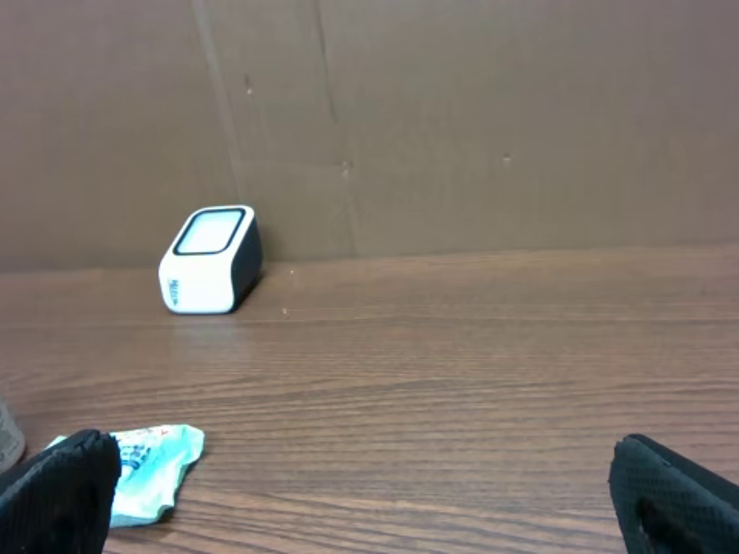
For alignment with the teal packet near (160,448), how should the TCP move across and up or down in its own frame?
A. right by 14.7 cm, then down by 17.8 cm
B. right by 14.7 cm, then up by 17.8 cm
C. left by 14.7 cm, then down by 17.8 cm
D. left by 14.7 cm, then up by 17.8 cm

C

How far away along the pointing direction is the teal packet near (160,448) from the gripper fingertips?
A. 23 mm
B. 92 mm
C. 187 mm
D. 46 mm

C

